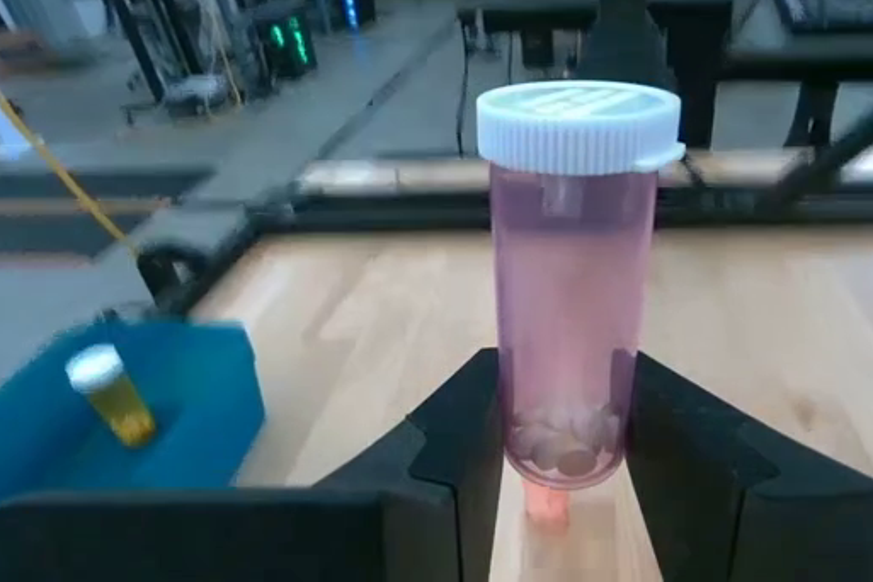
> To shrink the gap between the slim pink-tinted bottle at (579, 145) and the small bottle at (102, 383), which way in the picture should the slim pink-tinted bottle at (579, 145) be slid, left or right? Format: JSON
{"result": "left"}
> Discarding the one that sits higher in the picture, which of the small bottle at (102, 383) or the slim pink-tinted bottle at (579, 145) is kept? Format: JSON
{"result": "the small bottle"}
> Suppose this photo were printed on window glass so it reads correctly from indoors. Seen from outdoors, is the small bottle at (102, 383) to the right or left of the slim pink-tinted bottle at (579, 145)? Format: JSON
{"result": "right"}
